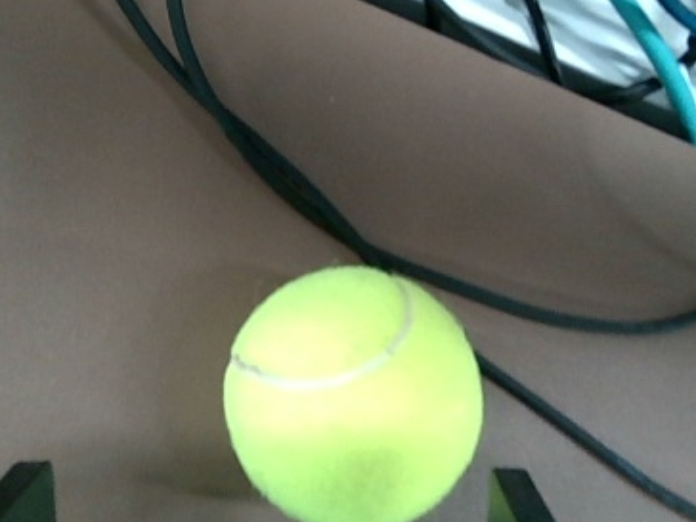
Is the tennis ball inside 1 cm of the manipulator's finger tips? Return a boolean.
False
